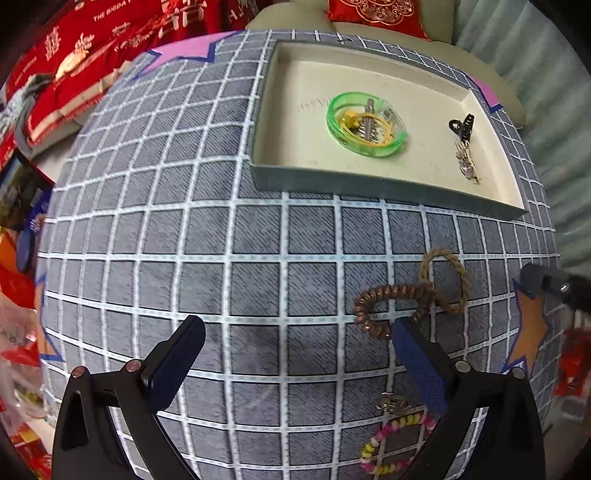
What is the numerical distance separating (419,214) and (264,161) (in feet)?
0.480

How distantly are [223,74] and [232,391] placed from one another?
0.346 m

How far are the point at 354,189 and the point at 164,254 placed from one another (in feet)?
0.539

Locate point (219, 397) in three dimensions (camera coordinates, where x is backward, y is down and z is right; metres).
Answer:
(-0.147, 0.116, -0.063)

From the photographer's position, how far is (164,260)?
16.7 cm

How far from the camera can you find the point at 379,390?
0.154m

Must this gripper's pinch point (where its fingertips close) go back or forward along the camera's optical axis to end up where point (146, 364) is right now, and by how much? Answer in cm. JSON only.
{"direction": "back", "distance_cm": 6.9}

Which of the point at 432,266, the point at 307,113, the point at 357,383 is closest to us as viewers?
the point at 357,383

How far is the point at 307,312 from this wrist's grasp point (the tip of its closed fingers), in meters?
0.036

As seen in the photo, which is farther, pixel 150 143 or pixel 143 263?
pixel 150 143

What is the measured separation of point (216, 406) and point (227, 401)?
1.2 cm

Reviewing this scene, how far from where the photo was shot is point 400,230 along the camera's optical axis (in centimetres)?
18.1

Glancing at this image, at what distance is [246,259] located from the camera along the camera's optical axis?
17.0 cm

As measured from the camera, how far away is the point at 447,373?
5.9 cm

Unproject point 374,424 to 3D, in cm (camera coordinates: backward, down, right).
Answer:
(-14.7, 14.8, 6.6)

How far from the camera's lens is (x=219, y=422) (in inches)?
5.59

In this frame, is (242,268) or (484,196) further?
(484,196)

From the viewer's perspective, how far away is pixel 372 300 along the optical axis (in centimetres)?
16.7

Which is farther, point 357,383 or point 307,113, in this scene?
point 307,113

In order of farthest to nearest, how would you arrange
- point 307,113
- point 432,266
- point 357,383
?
point 307,113 → point 432,266 → point 357,383

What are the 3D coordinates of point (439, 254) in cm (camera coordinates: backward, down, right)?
(-17.8, 0.2, 12.8)

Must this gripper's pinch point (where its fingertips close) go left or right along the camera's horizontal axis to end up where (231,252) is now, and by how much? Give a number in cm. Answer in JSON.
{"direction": "left", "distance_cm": 5.1}

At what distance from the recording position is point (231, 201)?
0.179 meters

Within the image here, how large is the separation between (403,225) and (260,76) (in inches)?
9.32

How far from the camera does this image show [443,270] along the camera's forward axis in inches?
6.93

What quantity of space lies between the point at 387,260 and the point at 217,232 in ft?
0.456

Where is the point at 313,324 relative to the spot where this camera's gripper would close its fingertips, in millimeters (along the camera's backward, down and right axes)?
(-32, 19, 11)
